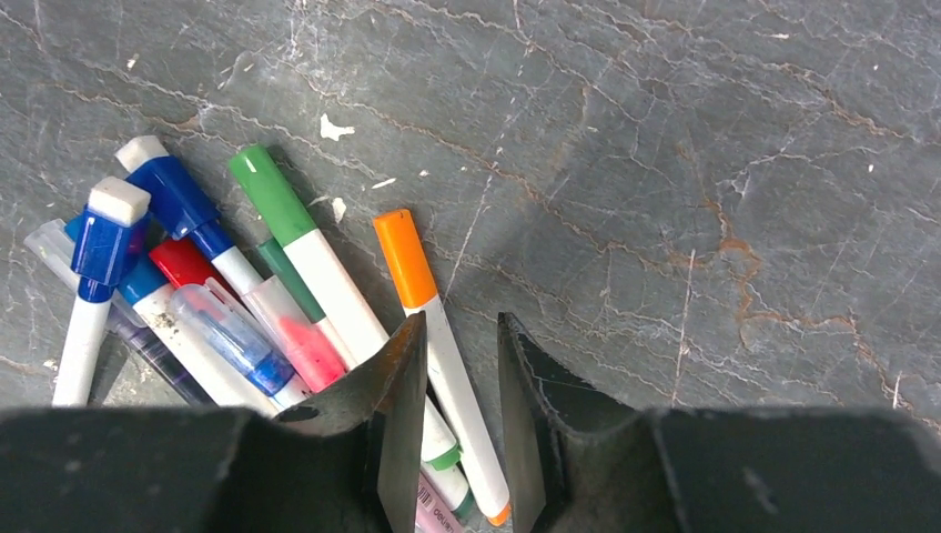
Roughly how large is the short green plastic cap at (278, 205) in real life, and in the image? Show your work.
Actual span: about 3.0 cm
Edge pixels: (242, 150), (299, 236)
Span in pixels = sqrt((299 - 242)^2 + (236 - 150)^2) = 103 px
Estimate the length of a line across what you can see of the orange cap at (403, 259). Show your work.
Actual span: about 1.1 cm
Edge pixels: (388, 265), (423, 252)
Span in pixels = sqrt((423 - 388)^2 + (265 - 252)^2) = 37 px
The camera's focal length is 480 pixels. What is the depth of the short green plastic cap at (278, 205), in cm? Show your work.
Depth = focal length * actual span / span in pixels = 480 * 3.0 / 103 = 14.0 cm
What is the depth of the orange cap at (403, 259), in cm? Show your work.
Depth = focal length * actual span / span in pixels = 480 * 1.1 / 37 = 14.3 cm
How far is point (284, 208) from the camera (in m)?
0.140
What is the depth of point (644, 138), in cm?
14.6
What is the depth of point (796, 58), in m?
0.138
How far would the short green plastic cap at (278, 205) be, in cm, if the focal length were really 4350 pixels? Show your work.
Depth = focal length * actual span / span in pixels = 4350 * 3.0 / 103 = 126.7 cm
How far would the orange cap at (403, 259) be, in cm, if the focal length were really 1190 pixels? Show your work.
Depth = focal length * actual span / span in pixels = 1190 * 1.1 / 37 = 35.4 cm
